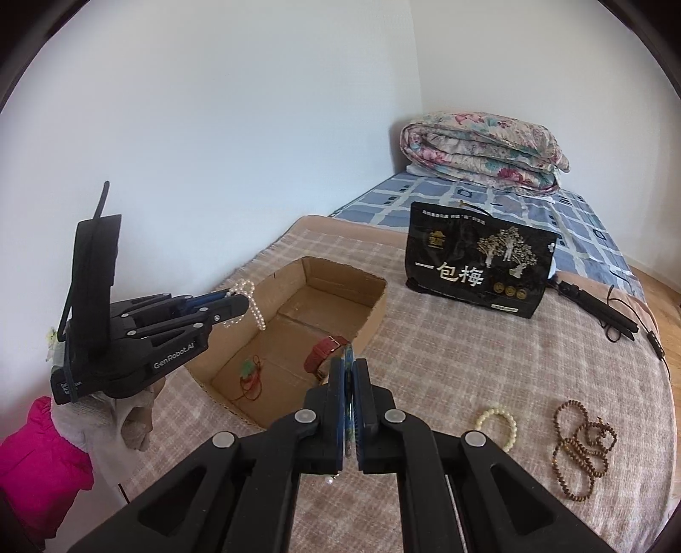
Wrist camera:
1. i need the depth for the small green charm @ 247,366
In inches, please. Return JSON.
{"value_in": 13.3}
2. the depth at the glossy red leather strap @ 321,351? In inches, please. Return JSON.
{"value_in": 11.2}
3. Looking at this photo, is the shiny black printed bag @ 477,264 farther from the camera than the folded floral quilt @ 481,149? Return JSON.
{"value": false}
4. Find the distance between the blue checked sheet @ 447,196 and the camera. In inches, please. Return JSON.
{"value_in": 32.5}
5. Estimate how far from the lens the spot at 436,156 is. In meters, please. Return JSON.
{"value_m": 0.941}
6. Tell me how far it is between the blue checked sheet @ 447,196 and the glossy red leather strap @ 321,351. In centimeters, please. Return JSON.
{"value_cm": 78.5}
